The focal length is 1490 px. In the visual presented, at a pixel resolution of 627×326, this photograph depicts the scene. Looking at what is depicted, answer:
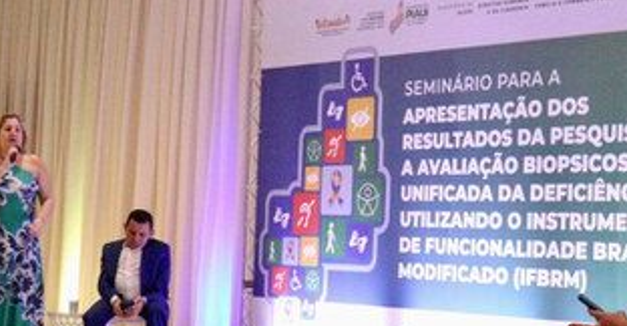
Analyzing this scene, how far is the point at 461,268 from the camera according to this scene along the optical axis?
24.5ft

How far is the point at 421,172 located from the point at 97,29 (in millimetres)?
3889

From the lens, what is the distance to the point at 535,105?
719 centimetres

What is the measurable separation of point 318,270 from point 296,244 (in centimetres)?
25

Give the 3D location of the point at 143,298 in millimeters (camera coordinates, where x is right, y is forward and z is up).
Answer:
(-944, 8256, -753)

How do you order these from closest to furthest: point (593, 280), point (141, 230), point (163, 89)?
point (593, 280)
point (141, 230)
point (163, 89)

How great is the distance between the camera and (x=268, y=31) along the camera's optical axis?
8875 millimetres

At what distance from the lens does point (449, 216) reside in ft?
24.9

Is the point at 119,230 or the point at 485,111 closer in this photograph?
the point at 485,111

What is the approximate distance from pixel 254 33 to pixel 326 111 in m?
1.08

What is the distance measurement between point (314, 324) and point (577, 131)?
2.09 meters

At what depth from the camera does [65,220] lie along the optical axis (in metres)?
11.0

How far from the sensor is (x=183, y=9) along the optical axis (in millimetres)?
9960

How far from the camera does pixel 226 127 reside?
31.2ft

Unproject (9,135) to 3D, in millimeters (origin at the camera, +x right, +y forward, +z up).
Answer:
(-1582, 7726, 141)

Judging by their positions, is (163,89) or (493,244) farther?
(163,89)

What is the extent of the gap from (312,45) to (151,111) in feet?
6.41

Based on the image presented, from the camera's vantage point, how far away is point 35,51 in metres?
11.6

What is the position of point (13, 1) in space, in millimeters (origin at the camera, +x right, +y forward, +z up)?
(-2399, 11905, 1291)

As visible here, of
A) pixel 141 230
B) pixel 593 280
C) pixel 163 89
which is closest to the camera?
pixel 593 280

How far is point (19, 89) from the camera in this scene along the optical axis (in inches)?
461

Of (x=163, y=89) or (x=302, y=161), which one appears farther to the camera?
(x=163, y=89)

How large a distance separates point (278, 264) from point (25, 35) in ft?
13.3
